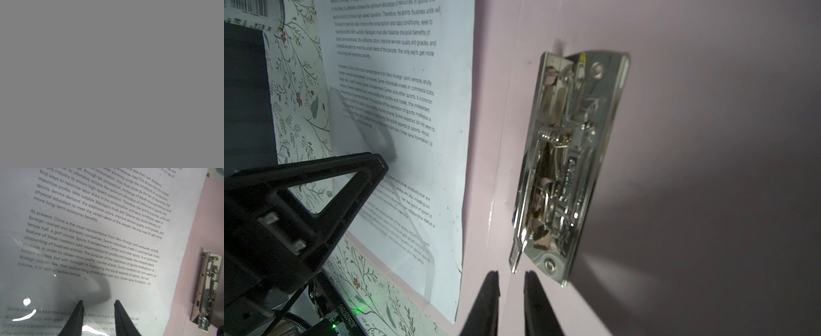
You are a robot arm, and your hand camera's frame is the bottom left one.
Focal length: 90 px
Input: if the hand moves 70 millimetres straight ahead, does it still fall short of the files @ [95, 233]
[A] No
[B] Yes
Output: [A] No
